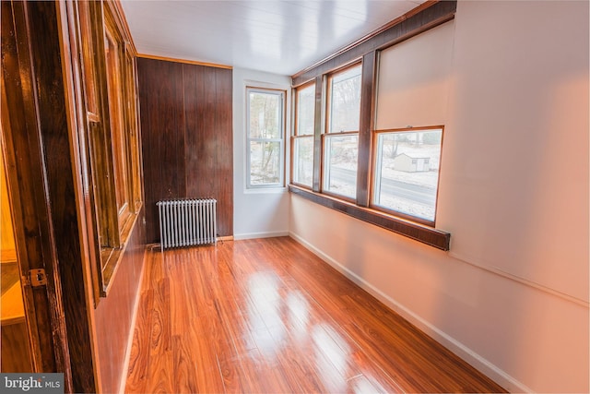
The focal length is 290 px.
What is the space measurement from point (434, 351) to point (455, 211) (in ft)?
3.30

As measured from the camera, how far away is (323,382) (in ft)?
5.91

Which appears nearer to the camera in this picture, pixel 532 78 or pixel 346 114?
pixel 532 78

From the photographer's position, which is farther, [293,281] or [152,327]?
[293,281]

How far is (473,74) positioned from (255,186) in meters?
3.29

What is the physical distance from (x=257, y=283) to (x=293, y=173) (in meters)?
2.10

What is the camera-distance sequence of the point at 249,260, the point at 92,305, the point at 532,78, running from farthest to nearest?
the point at 249,260, the point at 532,78, the point at 92,305

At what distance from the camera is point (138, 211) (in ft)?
9.71

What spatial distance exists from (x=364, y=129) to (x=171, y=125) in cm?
258

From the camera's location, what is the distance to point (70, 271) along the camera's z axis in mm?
1042

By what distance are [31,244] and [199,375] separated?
1.32 meters

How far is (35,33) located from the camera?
916 mm

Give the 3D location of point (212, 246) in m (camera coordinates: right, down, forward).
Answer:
(-1.19, 0.72, 4.23)

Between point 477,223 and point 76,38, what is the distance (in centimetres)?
228

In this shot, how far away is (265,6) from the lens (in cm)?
223

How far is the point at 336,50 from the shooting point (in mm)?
3223

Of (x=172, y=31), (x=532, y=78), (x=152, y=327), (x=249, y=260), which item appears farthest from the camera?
(x=249, y=260)

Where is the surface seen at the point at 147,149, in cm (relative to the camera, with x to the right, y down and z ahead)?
(-195, -63, 385)

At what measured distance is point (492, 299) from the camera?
1817 mm

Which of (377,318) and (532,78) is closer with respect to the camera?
(532,78)

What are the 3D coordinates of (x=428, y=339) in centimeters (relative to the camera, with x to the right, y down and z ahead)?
(101, 108, 222)

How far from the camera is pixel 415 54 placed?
92.1 inches

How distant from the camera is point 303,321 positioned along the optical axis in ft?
7.97
